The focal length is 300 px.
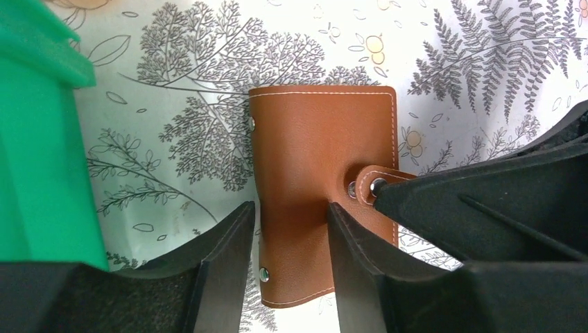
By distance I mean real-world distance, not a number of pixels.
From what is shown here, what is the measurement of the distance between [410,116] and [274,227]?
0.10 meters

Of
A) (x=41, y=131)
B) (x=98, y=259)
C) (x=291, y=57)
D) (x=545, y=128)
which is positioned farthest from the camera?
(x=545, y=128)

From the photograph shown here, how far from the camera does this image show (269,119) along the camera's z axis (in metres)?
0.14

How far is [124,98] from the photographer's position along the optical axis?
0.13 m

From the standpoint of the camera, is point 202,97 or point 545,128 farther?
point 545,128

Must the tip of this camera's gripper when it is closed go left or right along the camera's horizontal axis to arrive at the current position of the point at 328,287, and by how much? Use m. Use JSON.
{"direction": "right", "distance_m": 0.019}

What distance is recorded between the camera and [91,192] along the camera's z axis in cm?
12.8

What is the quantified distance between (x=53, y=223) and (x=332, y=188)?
11.4 centimetres

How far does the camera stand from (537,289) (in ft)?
0.10

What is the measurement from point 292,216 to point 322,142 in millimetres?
39

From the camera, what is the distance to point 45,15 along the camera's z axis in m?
0.10

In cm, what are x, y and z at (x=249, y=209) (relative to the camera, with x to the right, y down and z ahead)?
(-2.1, 1.8, 13.9)

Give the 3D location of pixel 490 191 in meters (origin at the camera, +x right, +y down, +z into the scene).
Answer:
(0.081, 0.009, 0.122)

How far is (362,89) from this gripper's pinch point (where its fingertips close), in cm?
7.1

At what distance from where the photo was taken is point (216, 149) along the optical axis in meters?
0.14

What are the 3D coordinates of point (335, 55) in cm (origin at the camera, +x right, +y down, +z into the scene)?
(2.2, -6.1, 16.0)

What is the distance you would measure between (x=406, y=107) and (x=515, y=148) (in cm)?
9.6

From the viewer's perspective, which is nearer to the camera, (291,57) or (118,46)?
(118,46)

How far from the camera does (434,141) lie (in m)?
0.18

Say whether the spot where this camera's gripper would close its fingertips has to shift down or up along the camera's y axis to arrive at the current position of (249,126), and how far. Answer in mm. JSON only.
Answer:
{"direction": "up", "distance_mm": 40}

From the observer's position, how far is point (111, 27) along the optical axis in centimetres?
12.7

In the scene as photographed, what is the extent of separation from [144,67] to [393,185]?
12.4 cm

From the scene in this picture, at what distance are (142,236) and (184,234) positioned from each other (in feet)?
0.06

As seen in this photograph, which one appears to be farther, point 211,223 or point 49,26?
point 211,223

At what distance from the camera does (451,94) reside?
0.19 m

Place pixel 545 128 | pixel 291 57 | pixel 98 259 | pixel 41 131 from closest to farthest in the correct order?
pixel 41 131, pixel 98 259, pixel 291 57, pixel 545 128

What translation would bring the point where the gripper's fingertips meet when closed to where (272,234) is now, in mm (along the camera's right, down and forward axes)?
(-9, 12, -6)
